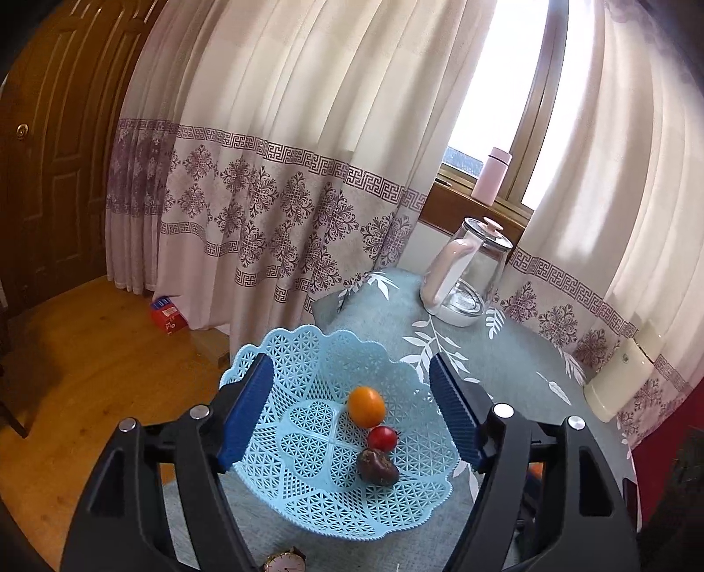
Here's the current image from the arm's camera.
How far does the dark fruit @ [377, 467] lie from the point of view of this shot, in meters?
0.190
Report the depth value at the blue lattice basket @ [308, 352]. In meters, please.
0.282
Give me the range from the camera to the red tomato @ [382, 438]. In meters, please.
0.230
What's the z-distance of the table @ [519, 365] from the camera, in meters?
0.447
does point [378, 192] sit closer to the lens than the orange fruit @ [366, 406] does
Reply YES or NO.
NO.
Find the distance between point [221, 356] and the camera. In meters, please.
1.053
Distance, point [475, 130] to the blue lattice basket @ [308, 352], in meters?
0.827
